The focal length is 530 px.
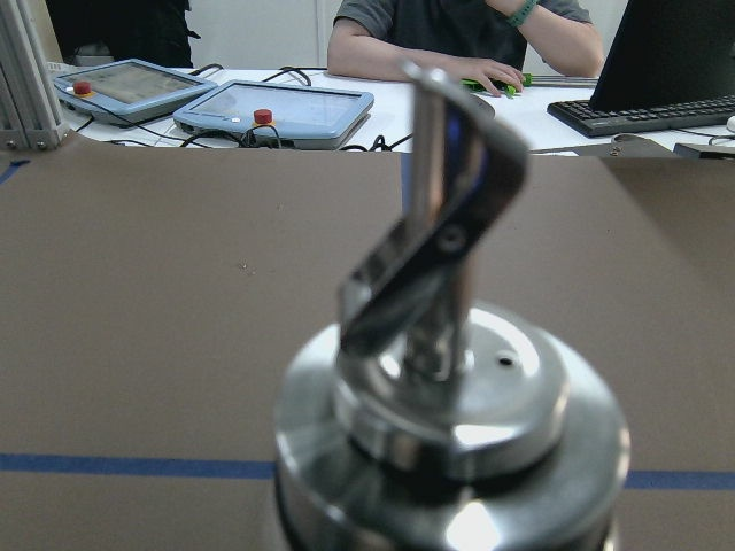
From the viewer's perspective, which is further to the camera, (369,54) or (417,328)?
(369,54)

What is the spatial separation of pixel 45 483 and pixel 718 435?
0.351m

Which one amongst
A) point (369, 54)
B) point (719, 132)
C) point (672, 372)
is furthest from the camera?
point (369, 54)

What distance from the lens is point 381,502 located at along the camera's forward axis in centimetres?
15.0

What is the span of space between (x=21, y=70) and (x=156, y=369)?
38.4 cm

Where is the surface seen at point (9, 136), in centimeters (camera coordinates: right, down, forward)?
(-37.6, -14.4, 55.4)

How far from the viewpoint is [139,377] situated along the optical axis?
31.5 cm

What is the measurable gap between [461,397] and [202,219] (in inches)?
14.22

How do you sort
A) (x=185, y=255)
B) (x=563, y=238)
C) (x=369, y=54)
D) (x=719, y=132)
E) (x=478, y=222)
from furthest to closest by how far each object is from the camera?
1. (x=369, y=54)
2. (x=719, y=132)
3. (x=563, y=238)
4. (x=185, y=255)
5. (x=478, y=222)

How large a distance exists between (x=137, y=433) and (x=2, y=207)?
0.317 meters

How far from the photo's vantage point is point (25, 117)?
54.2cm

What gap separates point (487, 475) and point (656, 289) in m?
0.306

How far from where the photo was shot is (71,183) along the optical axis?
0.515 metres

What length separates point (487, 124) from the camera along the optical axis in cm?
12.5

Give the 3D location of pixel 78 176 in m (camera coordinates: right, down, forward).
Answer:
(-0.290, -0.098, 0.529)

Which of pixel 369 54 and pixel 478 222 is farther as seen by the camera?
pixel 369 54

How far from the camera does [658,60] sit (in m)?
0.590

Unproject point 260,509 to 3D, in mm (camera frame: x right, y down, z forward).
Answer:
(-51, 111, 250)

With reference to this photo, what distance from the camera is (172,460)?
27.1cm

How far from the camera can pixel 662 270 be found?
41.5cm

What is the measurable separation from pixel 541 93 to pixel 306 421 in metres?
1.084

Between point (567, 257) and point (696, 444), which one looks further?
point (567, 257)

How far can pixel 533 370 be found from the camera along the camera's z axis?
0.550 feet
